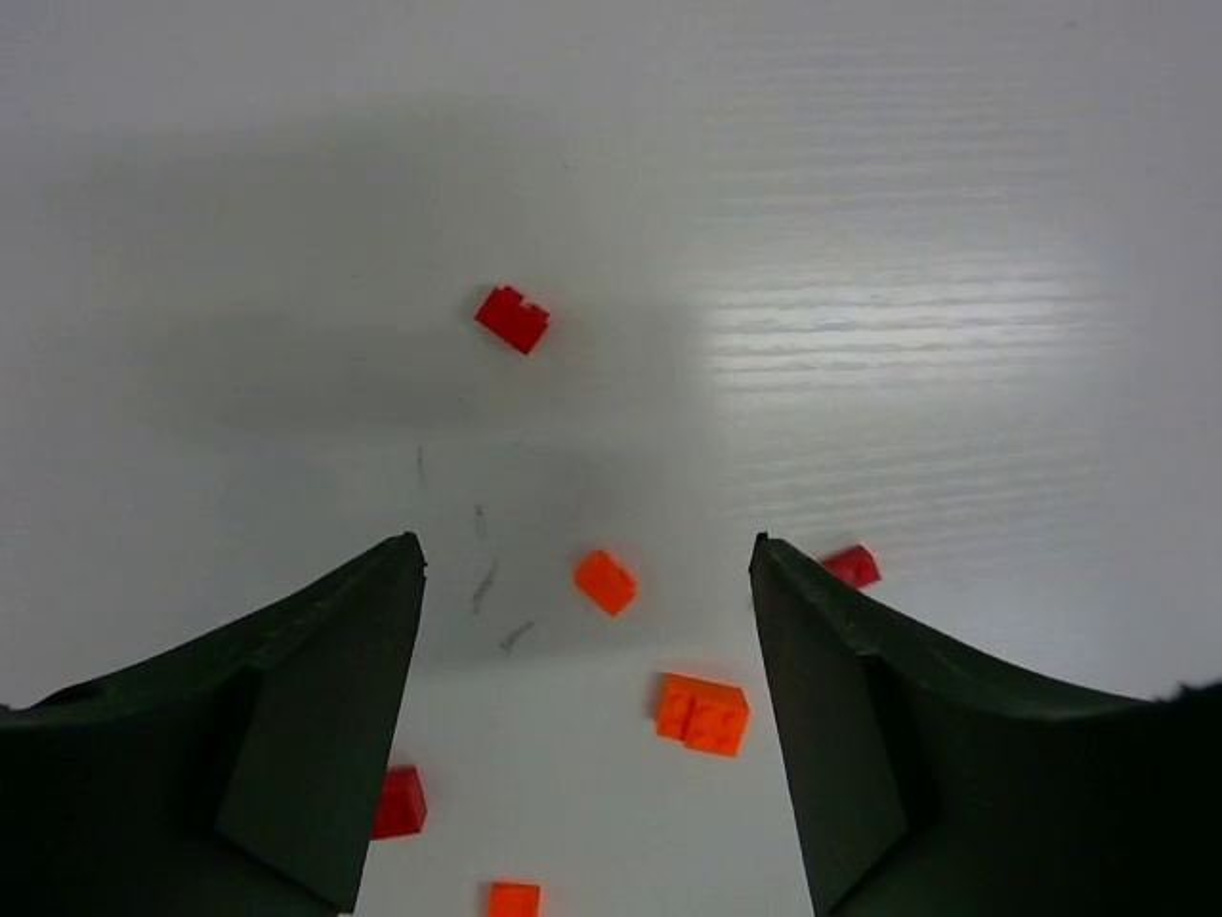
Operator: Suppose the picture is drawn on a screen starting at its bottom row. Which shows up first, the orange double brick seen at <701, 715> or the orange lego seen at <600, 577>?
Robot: the orange double brick
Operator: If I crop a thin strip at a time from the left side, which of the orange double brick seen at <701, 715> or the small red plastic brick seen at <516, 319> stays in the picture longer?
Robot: the orange double brick
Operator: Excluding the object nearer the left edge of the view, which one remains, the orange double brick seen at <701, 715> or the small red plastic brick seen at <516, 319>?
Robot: the orange double brick
